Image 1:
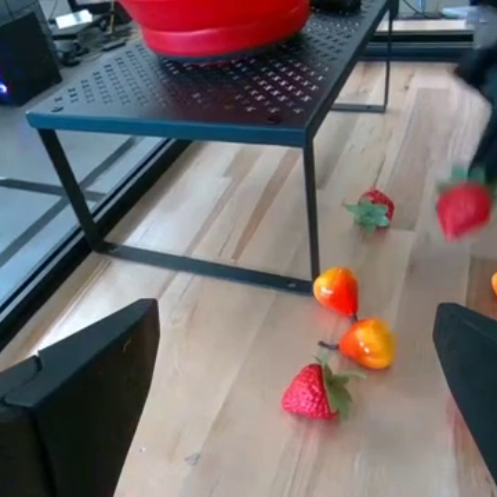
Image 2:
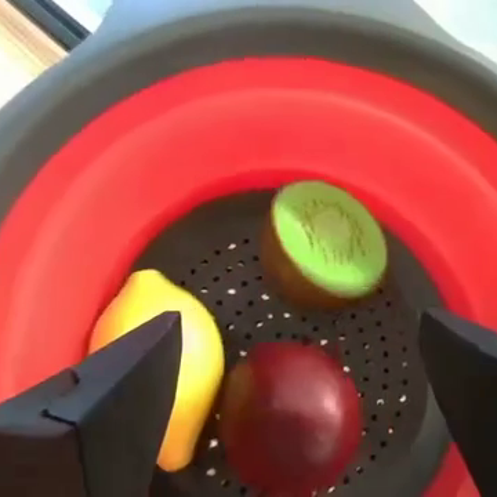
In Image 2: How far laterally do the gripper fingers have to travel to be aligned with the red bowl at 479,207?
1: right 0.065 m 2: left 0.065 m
1
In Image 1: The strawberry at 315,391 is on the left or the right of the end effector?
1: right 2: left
1
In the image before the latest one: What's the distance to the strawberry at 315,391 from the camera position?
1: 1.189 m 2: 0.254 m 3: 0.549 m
2
